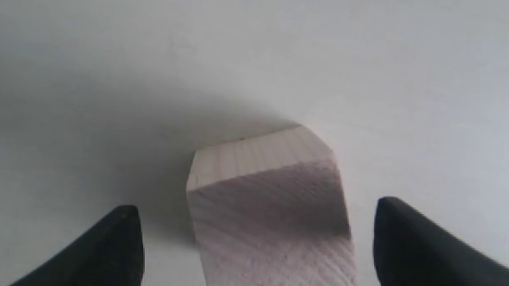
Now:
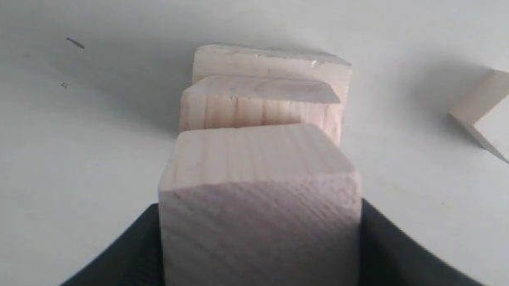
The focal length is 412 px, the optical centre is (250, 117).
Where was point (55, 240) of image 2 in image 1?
out of view
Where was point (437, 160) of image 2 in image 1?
out of view
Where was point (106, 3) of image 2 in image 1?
out of view
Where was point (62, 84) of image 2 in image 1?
out of view
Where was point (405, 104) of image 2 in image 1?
out of view
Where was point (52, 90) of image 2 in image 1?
out of view
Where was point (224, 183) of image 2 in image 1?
moved
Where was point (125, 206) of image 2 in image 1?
out of view
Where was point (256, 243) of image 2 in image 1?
on the gripper
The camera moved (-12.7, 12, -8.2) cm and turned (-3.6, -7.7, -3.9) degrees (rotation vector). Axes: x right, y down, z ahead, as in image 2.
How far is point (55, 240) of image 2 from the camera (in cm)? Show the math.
Same point in image 1: out of view, so can't triangulate
Depth by eye ≈ 32.7 cm
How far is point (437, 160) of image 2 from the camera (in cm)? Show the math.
Same point in image 1: out of view, so can't triangulate
Depth by eye ≈ 28.9 cm
